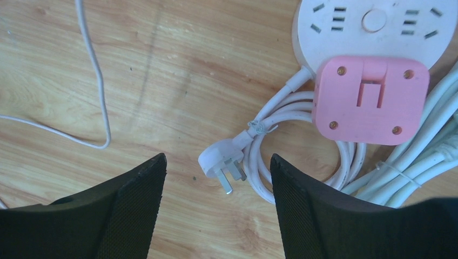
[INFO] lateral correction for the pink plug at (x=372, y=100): Right: 100 mm
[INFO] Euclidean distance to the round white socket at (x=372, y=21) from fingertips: 139 mm
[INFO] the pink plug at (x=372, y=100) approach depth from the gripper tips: 29 mm
